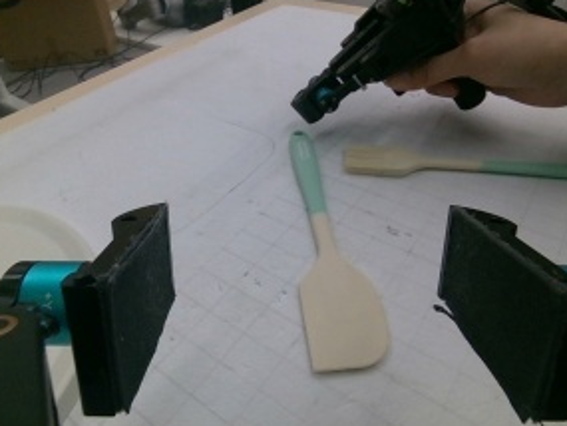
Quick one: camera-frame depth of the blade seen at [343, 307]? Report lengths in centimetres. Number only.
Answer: 23
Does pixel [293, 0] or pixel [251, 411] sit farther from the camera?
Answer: pixel [293, 0]
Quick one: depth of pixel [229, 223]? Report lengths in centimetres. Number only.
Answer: 28
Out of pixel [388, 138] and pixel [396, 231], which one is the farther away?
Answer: pixel [388, 138]
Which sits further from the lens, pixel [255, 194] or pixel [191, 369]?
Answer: pixel [255, 194]
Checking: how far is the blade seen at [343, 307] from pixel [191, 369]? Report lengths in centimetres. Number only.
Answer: 8
